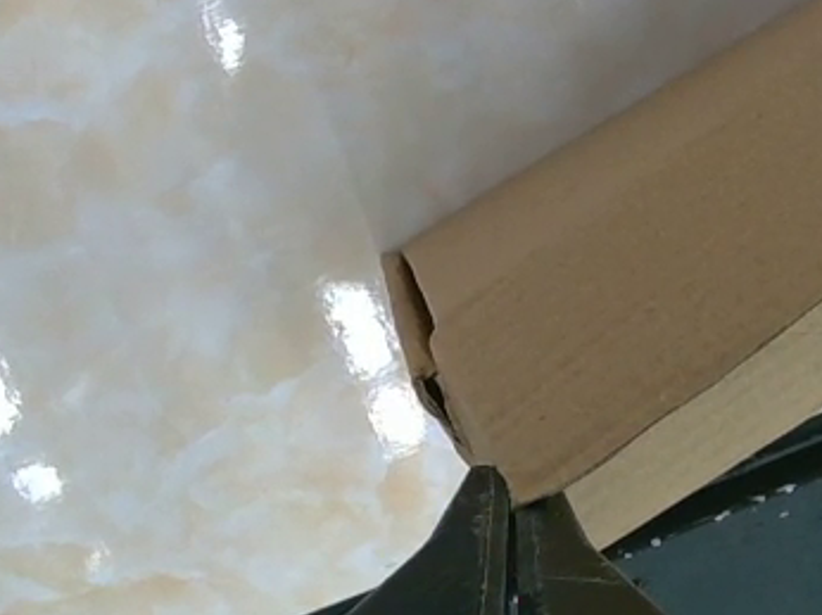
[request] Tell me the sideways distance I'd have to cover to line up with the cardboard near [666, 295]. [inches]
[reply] right 0.9 in
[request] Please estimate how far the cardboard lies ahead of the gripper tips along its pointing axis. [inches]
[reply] 0.8 in
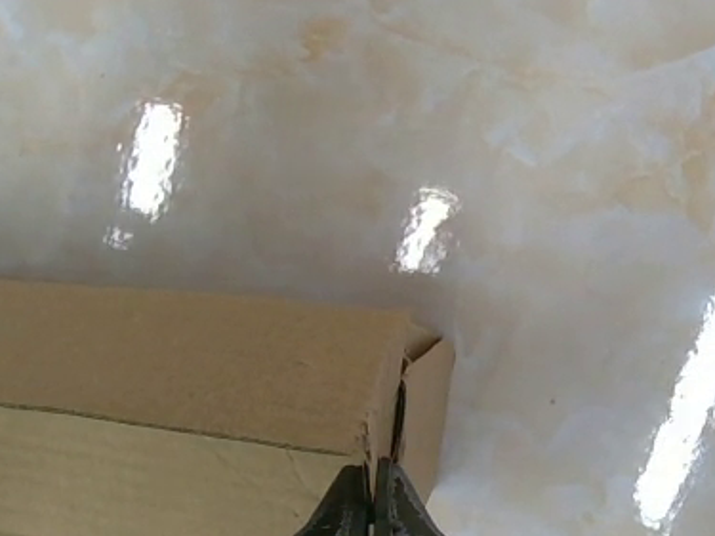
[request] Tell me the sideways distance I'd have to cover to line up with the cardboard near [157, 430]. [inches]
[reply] left 1.8 in
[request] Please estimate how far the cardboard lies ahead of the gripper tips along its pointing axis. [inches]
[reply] 0.5 in
